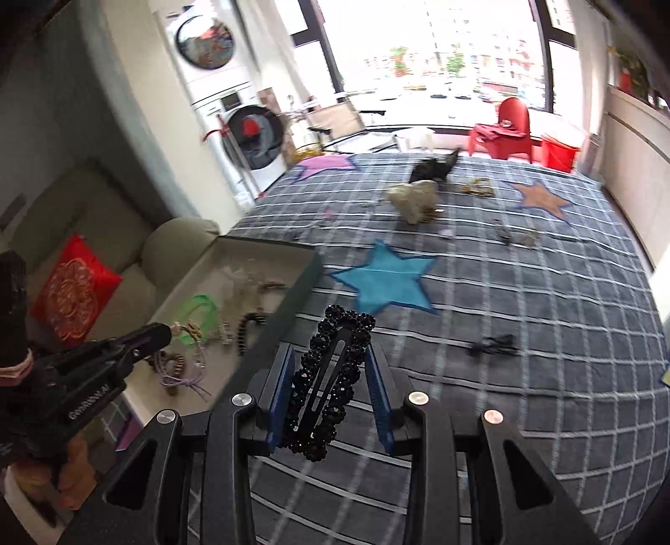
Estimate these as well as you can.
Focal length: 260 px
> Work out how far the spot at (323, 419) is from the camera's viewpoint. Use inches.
~4.1in
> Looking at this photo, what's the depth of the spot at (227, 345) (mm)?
~284mm
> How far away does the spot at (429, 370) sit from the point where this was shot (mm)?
~208mm
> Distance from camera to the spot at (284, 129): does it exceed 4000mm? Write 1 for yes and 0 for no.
0
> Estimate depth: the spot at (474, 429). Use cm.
~6.3cm
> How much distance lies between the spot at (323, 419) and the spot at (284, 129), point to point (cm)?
~200.4cm
